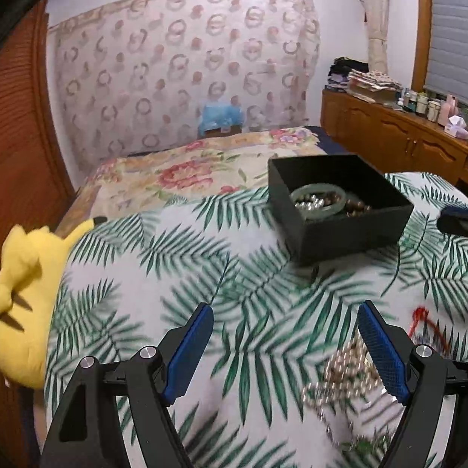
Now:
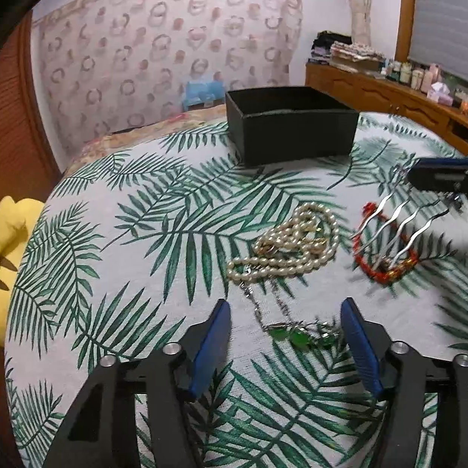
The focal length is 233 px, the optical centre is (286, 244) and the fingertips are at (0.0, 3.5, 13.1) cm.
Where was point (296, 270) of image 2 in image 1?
[360, 392]
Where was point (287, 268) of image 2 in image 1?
[353, 390]
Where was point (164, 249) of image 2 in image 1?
[231, 370]
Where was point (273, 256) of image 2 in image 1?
[341, 381]
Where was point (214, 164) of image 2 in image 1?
[264, 256]
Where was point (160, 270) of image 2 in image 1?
[232, 392]
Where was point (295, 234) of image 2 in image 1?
[359, 357]
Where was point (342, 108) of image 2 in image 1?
[394, 200]
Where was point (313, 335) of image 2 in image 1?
[372, 442]
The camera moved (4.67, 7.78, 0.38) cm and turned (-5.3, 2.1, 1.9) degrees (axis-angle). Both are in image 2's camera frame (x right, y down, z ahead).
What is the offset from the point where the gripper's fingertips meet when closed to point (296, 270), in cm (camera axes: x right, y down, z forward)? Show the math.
Same point in image 1: (360, 392)
Lens distortion: too large to triangulate
Depth ≈ 14.7 cm
Right of the camera = (x − centre x) × depth ÷ focal length = (296 − 286) × 14.7 ÷ 233 = 0.6 cm
Down from the camera = (y − centre y) × depth ÷ focal length = (270 − 244) × 14.7 ÷ 233 = 1.6 cm
From the fingertips = (right, down, depth) − fingertips = (0.6, 1.6, 14.7) − (0.0, 3.5, 13.1) = (0.6, -1.9, 1.6) cm
Between the fingers? no
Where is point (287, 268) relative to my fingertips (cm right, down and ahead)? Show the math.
Same point in image 1: (353, 390)
Lens distortion: too large to triangulate
Depth ≈ 15.0 cm
Right of the camera = (x − centre x) × depth ÷ focal length = (287 − 286) × 15.0 ÷ 233 = 0.1 cm
Down from the camera = (y − centre y) × depth ÷ focal length = (268 − 244) × 15.0 ÷ 233 = 1.5 cm
From the fingertips = (right, down, depth) − fingertips = (0.1, 1.5, 15.0) − (0.0, 3.5, 13.1) = (0.1, -2.0, 1.9) cm
Between the fingers? no
